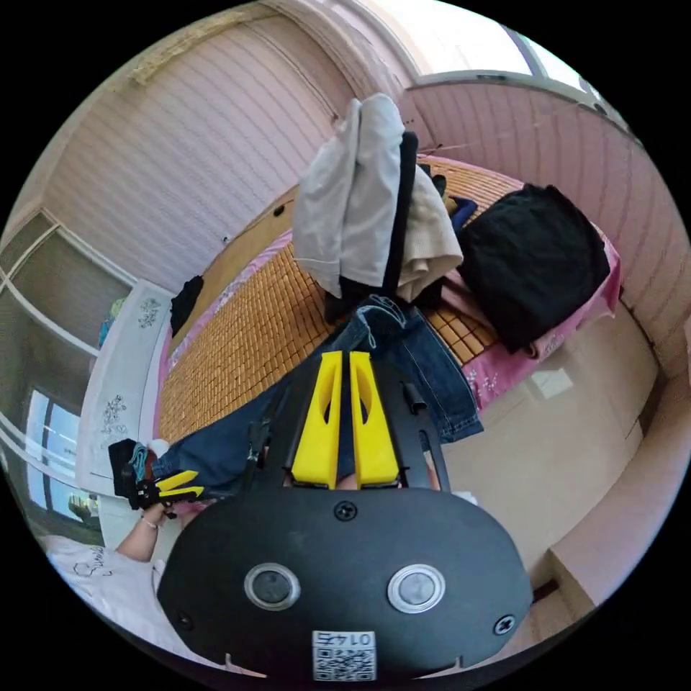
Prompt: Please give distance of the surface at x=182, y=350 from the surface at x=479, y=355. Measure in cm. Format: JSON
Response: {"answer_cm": 164.2}

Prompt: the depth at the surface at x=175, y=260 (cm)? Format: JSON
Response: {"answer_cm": 144.8}

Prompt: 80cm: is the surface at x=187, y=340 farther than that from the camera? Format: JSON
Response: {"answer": true}

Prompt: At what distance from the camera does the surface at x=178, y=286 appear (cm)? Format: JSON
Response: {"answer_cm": 165.6}

